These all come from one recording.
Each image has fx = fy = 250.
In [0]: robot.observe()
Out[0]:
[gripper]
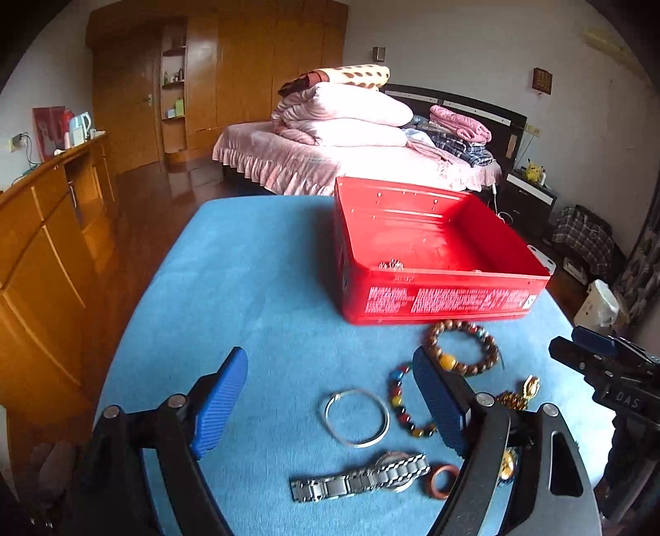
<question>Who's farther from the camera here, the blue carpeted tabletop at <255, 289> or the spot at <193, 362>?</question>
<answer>The blue carpeted tabletop at <255, 289> is farther.</answer>
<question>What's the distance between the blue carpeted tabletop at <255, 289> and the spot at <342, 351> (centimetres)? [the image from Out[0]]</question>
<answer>I get 11.5 cm.</answer>
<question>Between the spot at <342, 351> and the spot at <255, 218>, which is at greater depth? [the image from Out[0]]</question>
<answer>That's the spot at <255, 218>.</answer>
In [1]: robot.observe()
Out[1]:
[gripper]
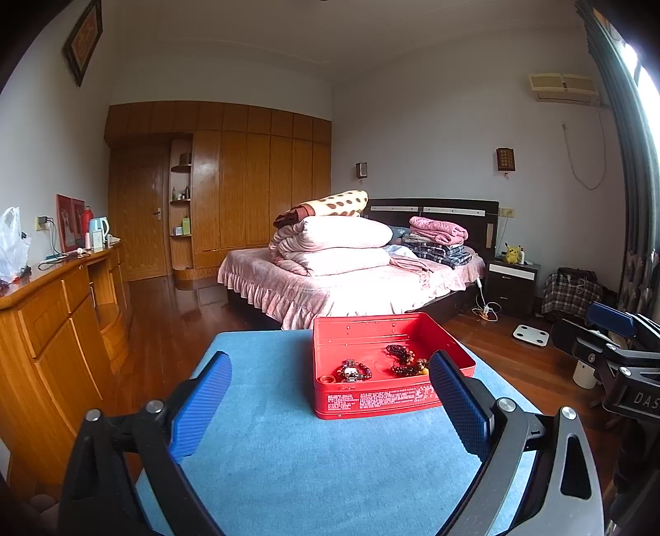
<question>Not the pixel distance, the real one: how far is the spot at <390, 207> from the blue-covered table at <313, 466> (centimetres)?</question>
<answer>Somewhere around 327.8 cm.</answer>
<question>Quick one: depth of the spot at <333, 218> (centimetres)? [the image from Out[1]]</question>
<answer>Roughly 136.3 cm from the viewpoint.</answer>
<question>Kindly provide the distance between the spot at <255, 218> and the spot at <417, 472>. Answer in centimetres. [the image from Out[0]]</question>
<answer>The distance is about 38.1 cm.</answer>
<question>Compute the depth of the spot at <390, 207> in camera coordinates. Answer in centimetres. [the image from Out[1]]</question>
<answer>318.7 cm.</answer>
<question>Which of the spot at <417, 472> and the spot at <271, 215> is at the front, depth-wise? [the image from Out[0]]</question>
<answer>The closer one is the spot at <417, 472>.</answer>
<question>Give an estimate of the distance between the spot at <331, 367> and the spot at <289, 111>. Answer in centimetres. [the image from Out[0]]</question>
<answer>It comes to 130.2 cm.</answer>
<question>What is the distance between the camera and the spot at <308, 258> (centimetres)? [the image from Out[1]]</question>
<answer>134.5 cm, roughly.</answer>
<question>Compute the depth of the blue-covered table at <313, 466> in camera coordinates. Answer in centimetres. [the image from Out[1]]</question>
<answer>That's 24.3 cm.</answer>
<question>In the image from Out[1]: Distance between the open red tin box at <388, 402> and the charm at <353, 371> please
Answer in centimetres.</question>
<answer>About 10.5 cm apart.</answer>
